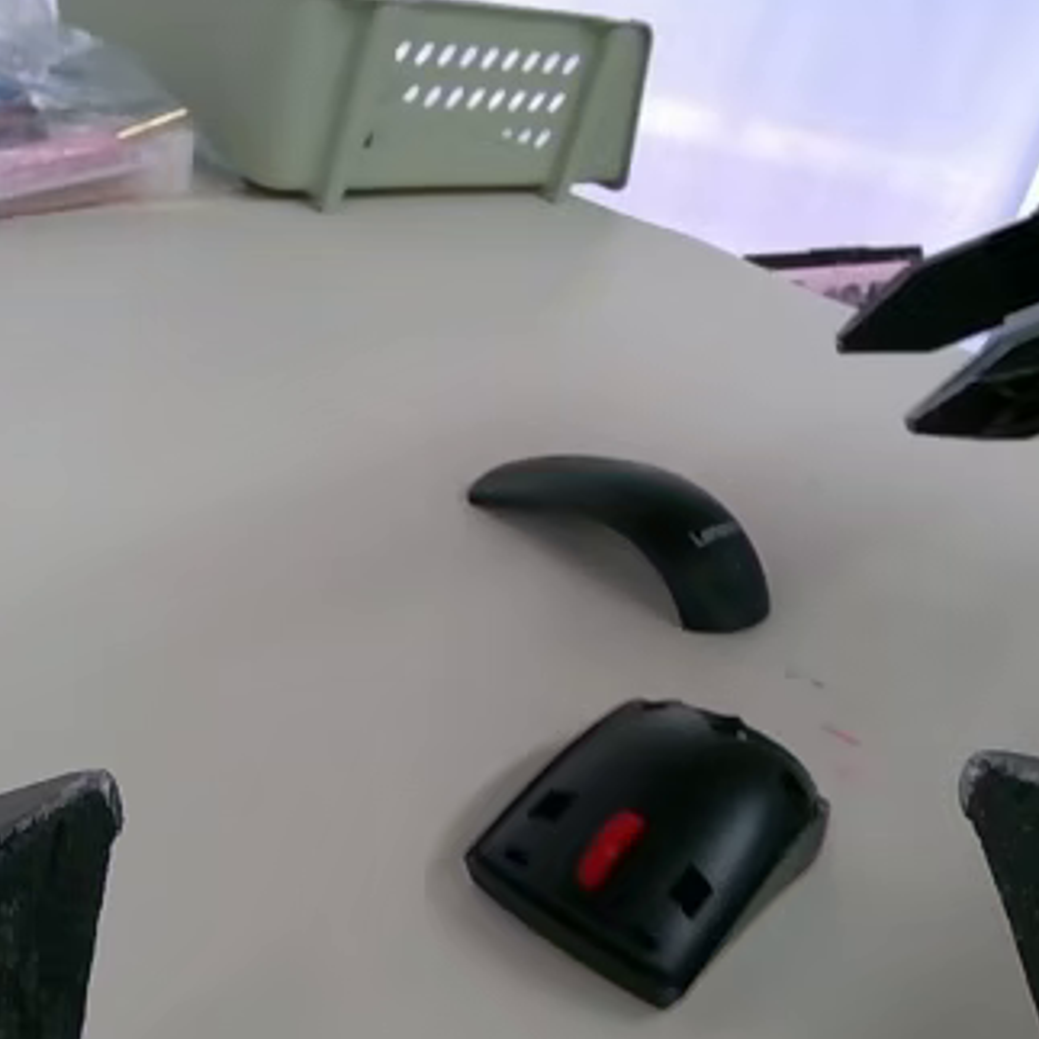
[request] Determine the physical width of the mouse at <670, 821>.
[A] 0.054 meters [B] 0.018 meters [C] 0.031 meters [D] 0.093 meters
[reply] A
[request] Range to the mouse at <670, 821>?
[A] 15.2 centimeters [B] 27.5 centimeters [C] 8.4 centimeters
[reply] B
